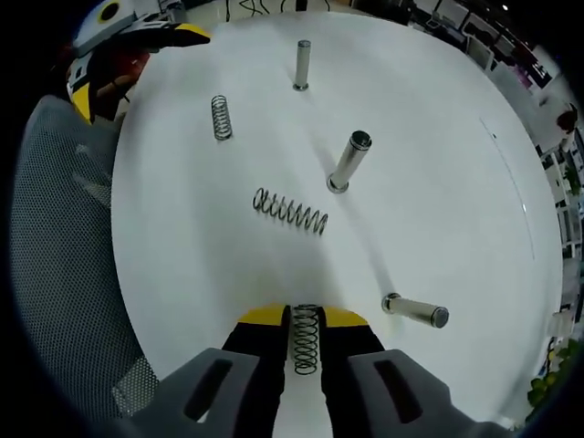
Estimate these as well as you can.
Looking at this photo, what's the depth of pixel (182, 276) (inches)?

4.9

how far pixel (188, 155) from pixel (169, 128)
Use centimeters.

5.7

